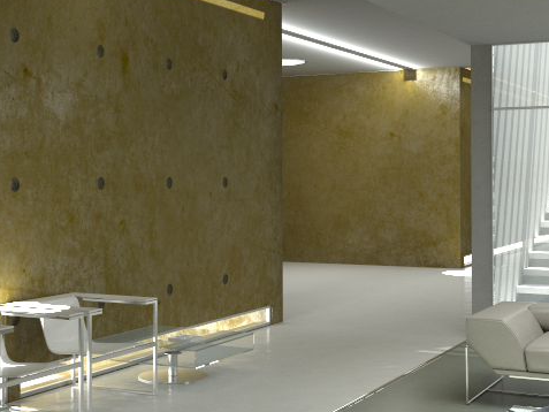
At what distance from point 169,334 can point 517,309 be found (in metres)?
2.55

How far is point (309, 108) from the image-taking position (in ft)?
58.9

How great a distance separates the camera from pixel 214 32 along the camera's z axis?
30.3 feet

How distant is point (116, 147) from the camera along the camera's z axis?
7838mm

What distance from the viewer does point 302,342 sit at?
366 inches

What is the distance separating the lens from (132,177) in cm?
805

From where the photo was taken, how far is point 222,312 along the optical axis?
9437mm

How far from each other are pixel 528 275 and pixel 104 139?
409 cm

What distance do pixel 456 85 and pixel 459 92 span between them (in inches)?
5.1

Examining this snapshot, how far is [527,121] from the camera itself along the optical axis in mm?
9291

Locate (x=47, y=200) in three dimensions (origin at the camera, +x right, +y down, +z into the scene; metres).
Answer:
(-1.59, -0.04, 7.07)

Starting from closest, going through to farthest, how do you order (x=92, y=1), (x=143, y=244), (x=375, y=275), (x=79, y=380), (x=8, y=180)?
1. (x=79, y=380)
2. (x=8, y=180)
3. (x=92, y=1)
4. (x=143, y=244)
5. (x=375, y=275)

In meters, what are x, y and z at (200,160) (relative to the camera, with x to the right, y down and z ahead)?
(-0.66, -0.40, 9.04)

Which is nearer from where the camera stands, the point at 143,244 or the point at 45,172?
the point at 45,172

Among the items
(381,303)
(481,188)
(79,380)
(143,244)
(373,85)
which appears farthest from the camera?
(373,85)

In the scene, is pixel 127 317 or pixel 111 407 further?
pixel 127 317

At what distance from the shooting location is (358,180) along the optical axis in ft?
57.7

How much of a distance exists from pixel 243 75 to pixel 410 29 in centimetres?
350

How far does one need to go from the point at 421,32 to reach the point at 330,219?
5.61 metres

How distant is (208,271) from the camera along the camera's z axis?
362 inches

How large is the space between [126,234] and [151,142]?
2.71 ft

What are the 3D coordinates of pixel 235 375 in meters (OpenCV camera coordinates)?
(-0.30, 1.28, 7.72)
